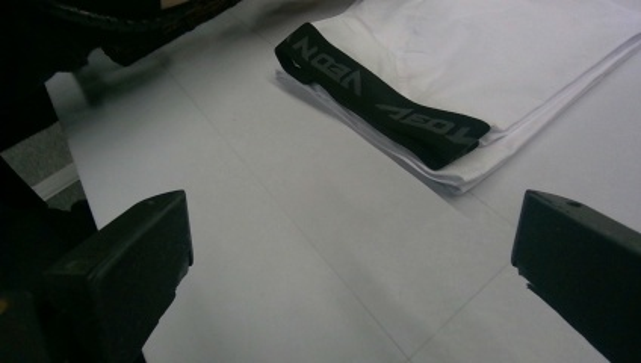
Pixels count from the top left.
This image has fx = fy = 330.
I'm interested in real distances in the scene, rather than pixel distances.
The point at (538,37) and the point at (390,188): distance? A rough figure will do.
Answer: 175 millimetres
How much extra depth does the point at (97,185) have over the point at (549,312)? A rough figure will do.
Answer: 96 millimetres
For the point at (300,65) and the point at (613,215), whose distance to the camera is larger?
Answer: the point at (300,65)
What's the distance from my viewpoint to the point at (538,37)? A rough figure will do.
Answer: 250 millimetres
How far back from the lens is the point at (455,82)? A rough figure will do.
Answer: 235 millimetres
Is the camera more than 160 millimetres away from the point at (390,188)? Answer yes or no.
Answer: yes
